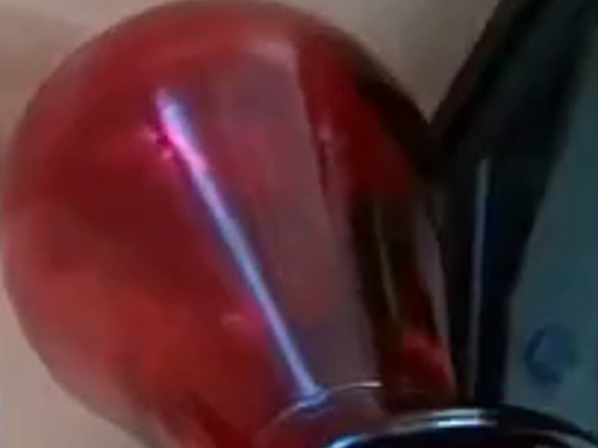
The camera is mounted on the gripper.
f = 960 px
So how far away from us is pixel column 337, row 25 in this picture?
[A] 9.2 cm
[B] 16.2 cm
[B]
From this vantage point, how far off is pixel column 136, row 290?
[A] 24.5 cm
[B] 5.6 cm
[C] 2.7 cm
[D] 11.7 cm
[D]
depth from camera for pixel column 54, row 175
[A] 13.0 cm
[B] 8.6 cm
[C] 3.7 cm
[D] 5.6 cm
[A]
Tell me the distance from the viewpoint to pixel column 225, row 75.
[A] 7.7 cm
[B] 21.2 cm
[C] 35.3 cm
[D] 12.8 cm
[D]
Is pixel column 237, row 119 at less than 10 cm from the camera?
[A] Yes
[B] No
[B]
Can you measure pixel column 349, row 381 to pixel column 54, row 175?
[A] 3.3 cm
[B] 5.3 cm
[B]
